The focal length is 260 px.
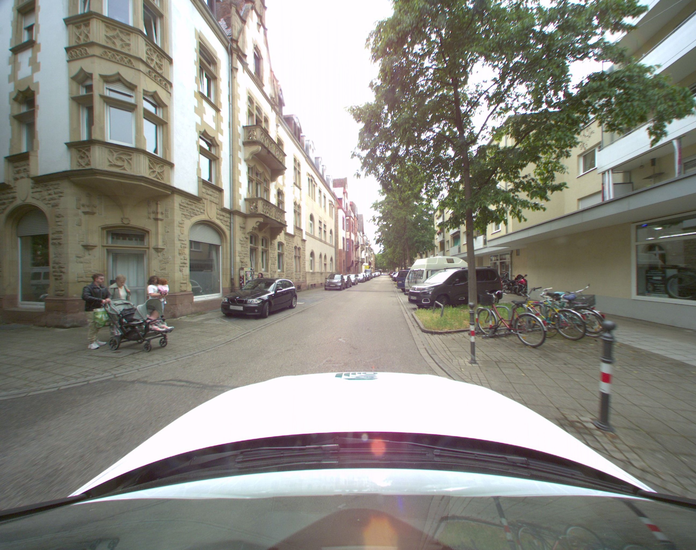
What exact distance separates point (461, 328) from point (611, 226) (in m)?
6.79

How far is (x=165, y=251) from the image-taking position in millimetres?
9097

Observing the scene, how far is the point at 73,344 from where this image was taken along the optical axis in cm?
620

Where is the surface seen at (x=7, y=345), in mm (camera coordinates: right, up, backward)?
(-8256, -1693, -6233)

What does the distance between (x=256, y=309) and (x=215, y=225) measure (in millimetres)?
4879

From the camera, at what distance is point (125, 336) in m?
5.88

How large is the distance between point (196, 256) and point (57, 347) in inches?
289

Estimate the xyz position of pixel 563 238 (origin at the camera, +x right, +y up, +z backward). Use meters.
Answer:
(9.03, 1.49, -11.18)

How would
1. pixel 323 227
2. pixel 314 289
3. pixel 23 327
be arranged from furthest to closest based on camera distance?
1. pixel 323 227
2. pixel 314 289
3. pixel 23 327

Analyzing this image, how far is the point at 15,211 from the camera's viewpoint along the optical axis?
8632mm

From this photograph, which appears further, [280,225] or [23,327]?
[280,225]

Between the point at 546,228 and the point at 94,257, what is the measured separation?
1552cm

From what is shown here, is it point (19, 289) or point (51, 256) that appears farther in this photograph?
point (51, 256)

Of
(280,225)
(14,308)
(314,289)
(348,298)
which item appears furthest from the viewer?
(314,289)

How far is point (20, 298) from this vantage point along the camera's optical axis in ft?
29.5

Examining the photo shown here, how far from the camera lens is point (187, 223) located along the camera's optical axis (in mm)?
9846

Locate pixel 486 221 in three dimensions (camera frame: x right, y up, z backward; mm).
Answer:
(5482, 2080, -10644)

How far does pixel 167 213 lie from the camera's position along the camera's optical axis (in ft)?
29.9

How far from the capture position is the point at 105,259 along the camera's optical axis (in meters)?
8.32

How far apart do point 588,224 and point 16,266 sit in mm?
19296

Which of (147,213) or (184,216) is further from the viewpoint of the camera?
(184,216)

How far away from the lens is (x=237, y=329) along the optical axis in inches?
306

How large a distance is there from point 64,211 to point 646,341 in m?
15.4
